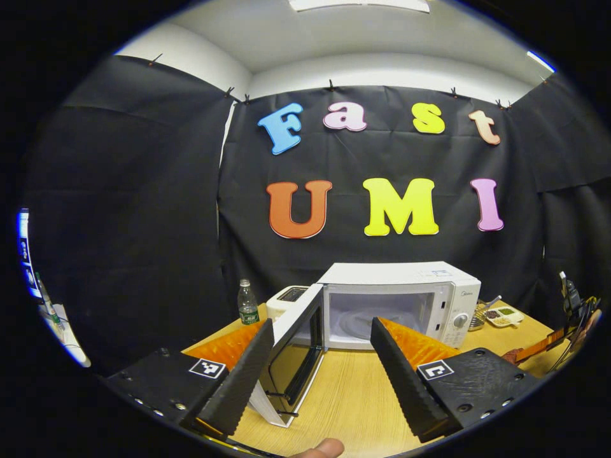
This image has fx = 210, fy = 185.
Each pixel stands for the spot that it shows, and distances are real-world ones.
The vector from point [362, 357] to point [222, 317] has a length of 0.72 m.
Point [469, 175] appears at a camera distance of 0.71 m.
The photo places point [410, 141] at a depth of 0.81 m.
Between point [362, 357] and point [222, 317], the one lying at greater depth is point [222, 317].
